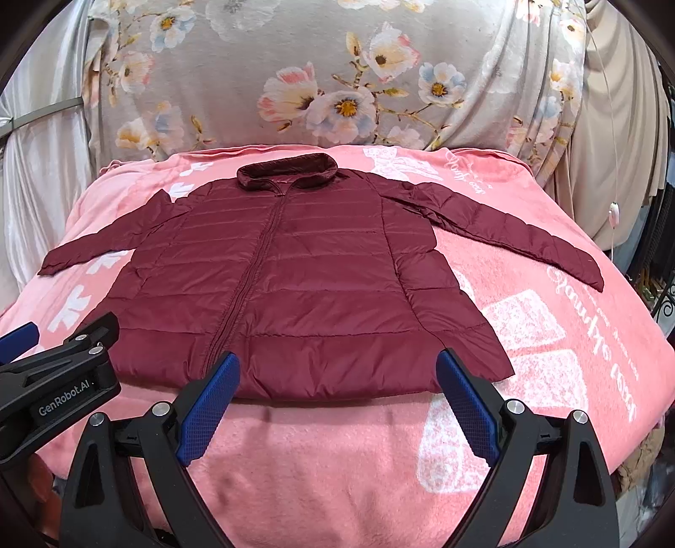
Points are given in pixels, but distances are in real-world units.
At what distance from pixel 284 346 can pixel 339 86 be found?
0.730 metres

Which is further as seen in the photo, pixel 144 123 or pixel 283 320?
pixel 144 123

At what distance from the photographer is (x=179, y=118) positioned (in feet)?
1.988

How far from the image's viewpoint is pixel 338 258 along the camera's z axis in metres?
0.359

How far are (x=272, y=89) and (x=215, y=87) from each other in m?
0.180

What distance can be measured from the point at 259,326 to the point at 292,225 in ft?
0.763

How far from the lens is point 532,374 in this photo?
25.0 centimetres

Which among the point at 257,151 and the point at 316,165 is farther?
the point at 257,151

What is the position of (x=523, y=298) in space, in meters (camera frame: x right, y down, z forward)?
(0.292, 0.025, 0.339)

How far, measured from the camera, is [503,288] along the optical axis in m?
0.355

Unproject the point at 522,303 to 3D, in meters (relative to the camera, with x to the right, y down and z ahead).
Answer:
(0.282, 0.032, 0.331)

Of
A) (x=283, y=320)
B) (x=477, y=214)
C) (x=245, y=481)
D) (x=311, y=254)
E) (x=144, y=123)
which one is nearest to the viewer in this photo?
(x=245, y=481)

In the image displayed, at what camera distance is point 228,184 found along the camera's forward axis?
58.0 cm

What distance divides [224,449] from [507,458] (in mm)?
218

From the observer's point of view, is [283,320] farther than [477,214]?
No

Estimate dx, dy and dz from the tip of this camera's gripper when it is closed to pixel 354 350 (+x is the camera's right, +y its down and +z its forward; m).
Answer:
(0.012, 0.023, 0.095)

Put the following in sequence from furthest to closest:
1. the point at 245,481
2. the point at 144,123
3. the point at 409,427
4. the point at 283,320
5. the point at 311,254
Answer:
1. the point at 144,123
2. the point at 311,254
3. the point at 283,320
4. the point at 409,427
5. the point at 245,481

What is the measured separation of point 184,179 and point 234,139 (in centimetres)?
20.7

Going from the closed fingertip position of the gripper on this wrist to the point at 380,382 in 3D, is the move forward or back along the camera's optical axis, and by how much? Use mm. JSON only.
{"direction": "forward", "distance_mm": 71}

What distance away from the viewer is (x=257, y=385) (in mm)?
201

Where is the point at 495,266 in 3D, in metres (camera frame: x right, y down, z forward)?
(0.267, -0.029, 0.392)

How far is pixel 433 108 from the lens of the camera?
26.21 inches

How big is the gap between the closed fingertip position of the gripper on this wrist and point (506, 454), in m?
0.092

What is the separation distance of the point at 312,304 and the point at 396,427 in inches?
6.04

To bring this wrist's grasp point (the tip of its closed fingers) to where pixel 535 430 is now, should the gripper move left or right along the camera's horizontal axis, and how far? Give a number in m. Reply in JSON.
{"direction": "right", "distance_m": 0.061}

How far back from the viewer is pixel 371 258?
35.7 centimetres

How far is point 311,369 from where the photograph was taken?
0.210 m
